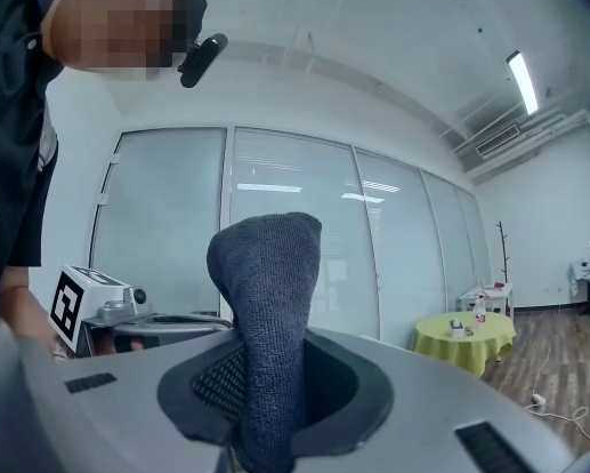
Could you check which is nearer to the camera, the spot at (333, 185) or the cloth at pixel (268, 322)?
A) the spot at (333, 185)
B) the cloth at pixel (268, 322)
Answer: B
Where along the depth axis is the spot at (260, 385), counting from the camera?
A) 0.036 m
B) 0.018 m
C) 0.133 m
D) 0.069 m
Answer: D
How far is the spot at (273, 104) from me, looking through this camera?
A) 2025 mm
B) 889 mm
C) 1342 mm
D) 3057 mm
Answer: C
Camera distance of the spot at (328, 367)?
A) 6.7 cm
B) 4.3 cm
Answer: A
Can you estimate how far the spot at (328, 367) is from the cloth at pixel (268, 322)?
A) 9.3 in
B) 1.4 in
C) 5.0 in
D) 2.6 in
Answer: B
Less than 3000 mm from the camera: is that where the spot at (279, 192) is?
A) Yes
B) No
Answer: A
